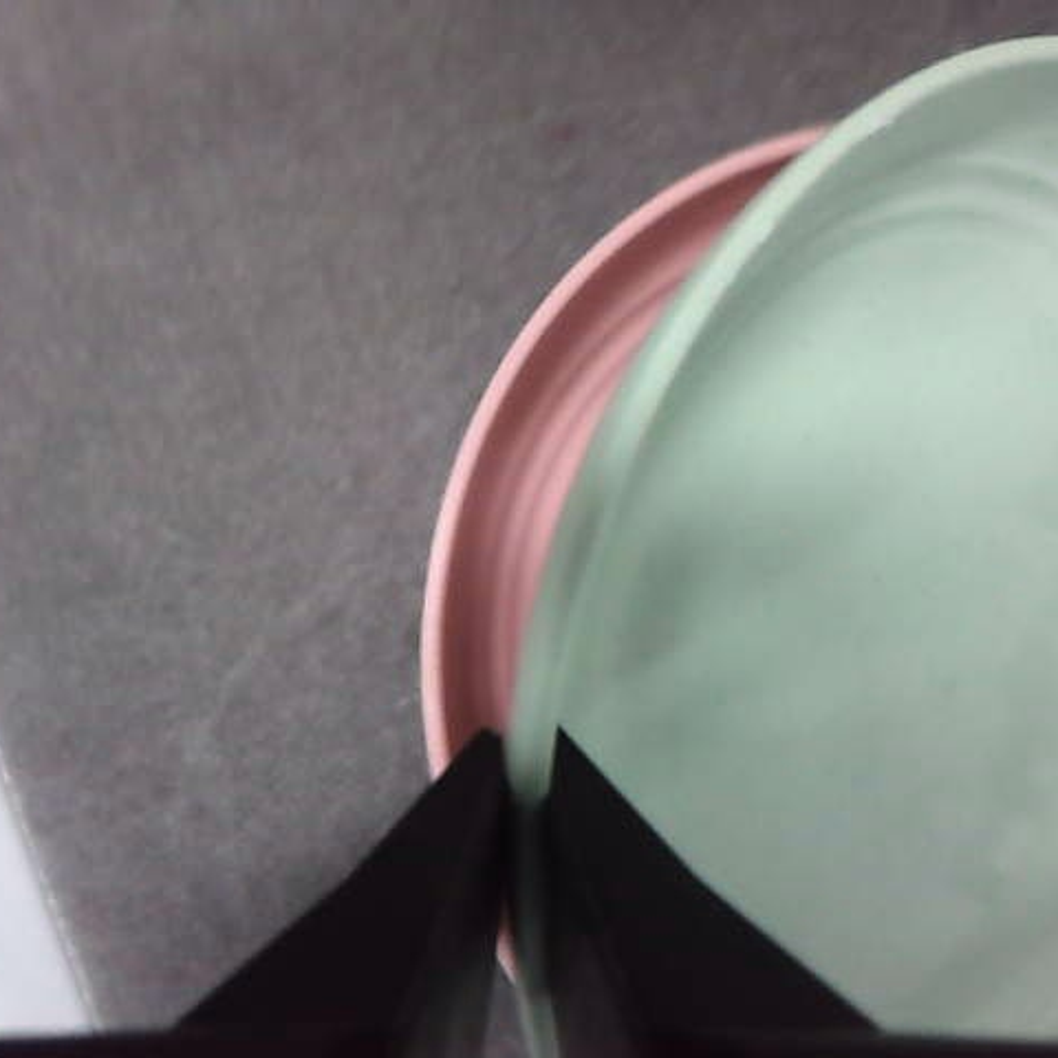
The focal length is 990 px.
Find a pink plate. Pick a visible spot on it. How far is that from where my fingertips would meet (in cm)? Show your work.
Where the fingertips would meet: at (523, 764), depth: about 12.3 cm
Pink plate: at (549, 391), depth: about 19.5 cm
Ahead = object depth - fingertip depth = 19.5 - 12.3 = 7.2 cm
Right of the fingertips: about 0.6 cm
Down from the fingertips: about -5.6 cm
Total distance = sqrt(ahead^2 + right^2 + down^2) = sqrt(7.2^2 + 0.6^2 + (-5.6)^2) = 9.1 cm
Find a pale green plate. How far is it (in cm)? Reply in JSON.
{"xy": [867, 622], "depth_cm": 15.5}
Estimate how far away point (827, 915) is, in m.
0.162
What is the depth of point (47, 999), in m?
0.187
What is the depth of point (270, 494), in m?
0.201
